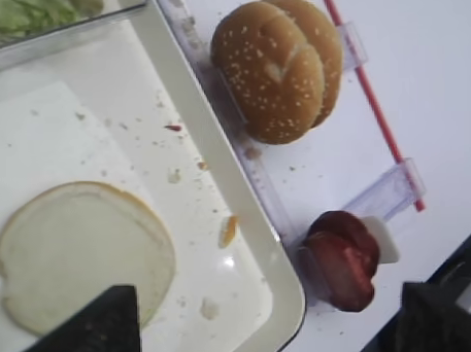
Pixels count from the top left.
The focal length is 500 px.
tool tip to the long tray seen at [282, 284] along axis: 20 centimeters
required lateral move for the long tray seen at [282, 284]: right
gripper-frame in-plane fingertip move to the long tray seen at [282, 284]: 1 centimeter to the right and 11 centimeters down
